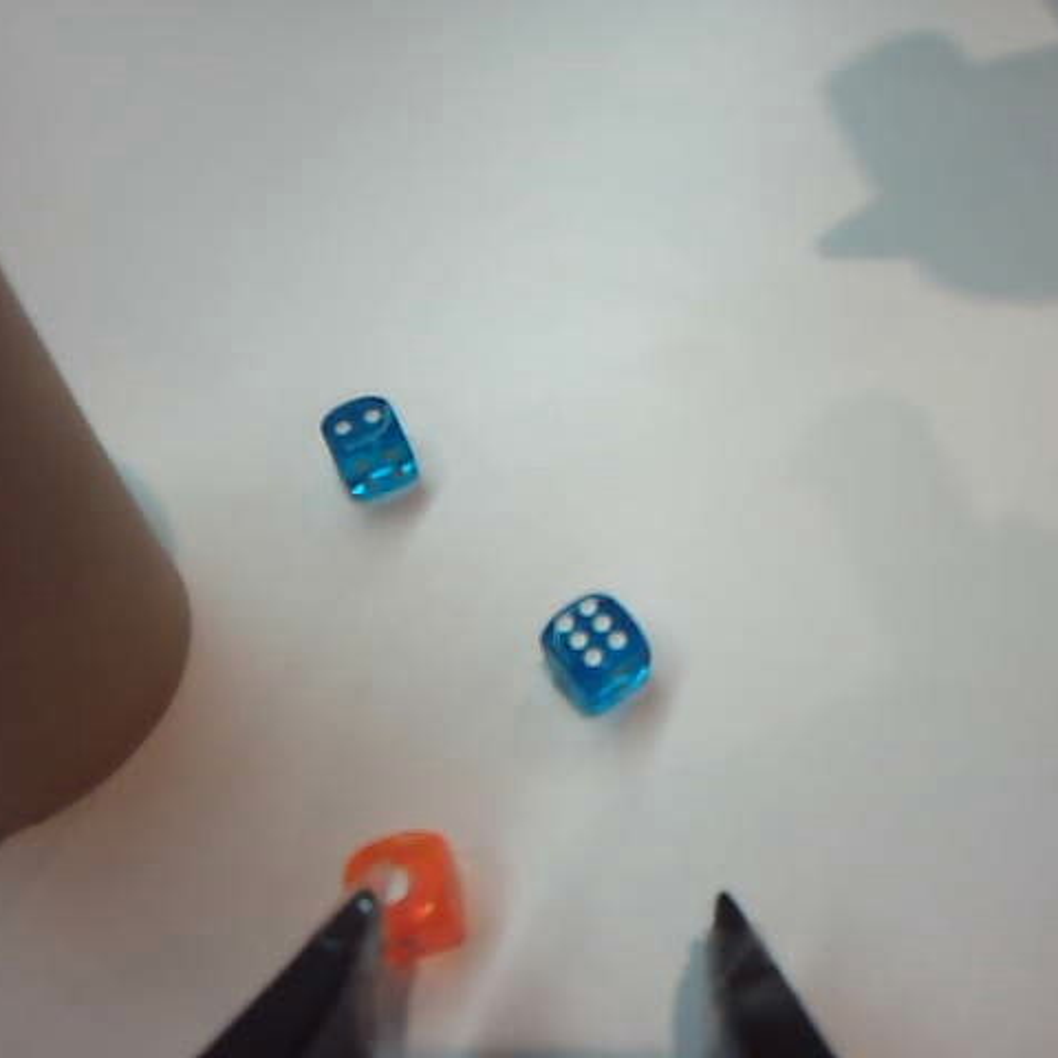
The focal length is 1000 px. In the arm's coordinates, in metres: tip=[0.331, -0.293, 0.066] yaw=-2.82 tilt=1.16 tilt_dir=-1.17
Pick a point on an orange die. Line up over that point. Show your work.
Orange die: at (411, 893)
Where the gripper would land: (598, 1005)
Error right in the image ≈ -0.020 m
Error up in the image ≈ 0.010 m
Image right, in the arm's axes = (cos(yaw), sin(yaw)) = (cos(-2.82), sin(-2.82)) = (-0.949, -0.316)
Image up, in the arm's axes = (-sin(yaw), cos(yaw)) = (0.316, -0.949)
Move = error right · image right + error up · image up = -0.020 · (-0.949, -0.316) + 0.010 · (0.316, -0.949) = (0.022, -0.003) m
Goal = tip + move = (0.331, -0.293) + (0.022, -0.003) = (0.353, -0.296) m
Distance to move = √(0.022² + (-0.003)²) = 0.022 m
Lined up before moving (within 0.02 m)? 0.022 ≥ 0.02, so no
